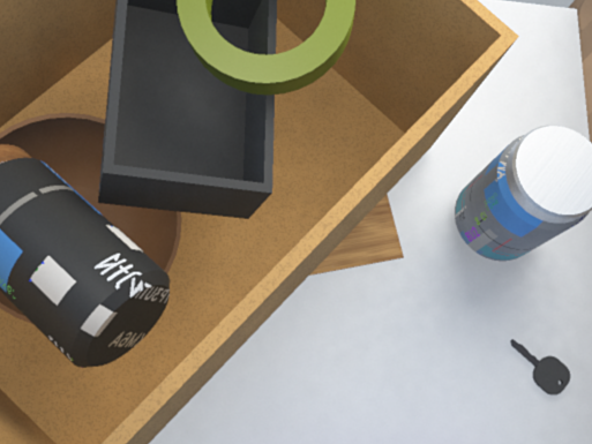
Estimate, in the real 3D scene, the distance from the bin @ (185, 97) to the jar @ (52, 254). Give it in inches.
6.5

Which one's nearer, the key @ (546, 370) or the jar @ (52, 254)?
jar

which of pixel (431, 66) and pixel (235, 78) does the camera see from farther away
pixel (431, 66)

